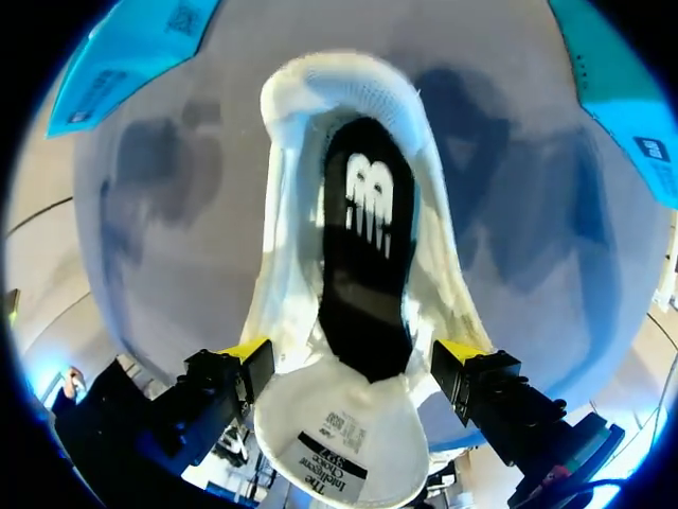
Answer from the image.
Question: Depth of the black insole near (366, 244) from the viewer?
Answer: About 13.6 centimeters

Question: Where along the depth axis is the point at (176, 192), counting from the camera?
Answer: About 17.1 centimeters

Question: By what amount is the point at (238, 179) deeper than the point at (482, 157)?
Answer: About 2.4 centimeters

Question: How far into the scene is the point at (487, 243), counting from the camera?
Answer: About 16.5 centimeters

Question: Find the distance between the point at (233, 107) and the camera.
Answer: About 13.8 centimeters

Question: Compute the norm of the vector from the black insole near (366, 244) to the point at (238, 179).
Answer: About 12.4 centimeters

Question: I'd like to know the distance between the point at (176, 192) and the point at (233, 107).
Answer: About 10.7 centimeters

